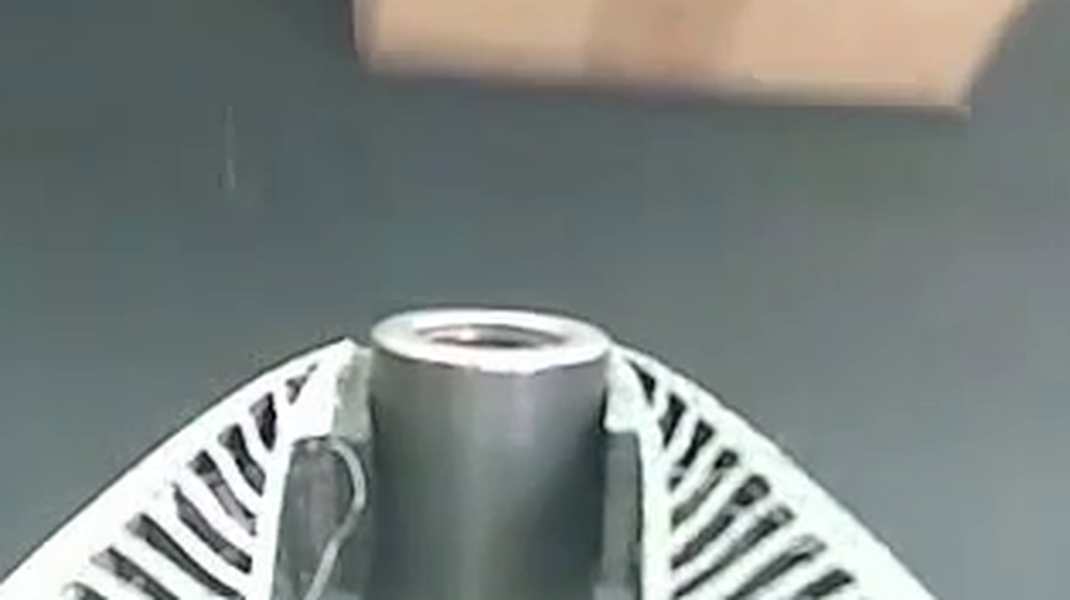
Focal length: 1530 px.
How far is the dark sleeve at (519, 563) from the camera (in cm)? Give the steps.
Physical span ≈ 1.9 cm
Edges: (369, 559), (604, 566)
Span in pixels = √((604 − 369)² + (566 − 559)²) = 235 px
Depth = focal length × physical span ÷ span in pixels = 1530 × 1.9 ÷ 235 = 12.4 cm
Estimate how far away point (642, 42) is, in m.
0.43
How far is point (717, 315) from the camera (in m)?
0.38
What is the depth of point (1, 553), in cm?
28.7
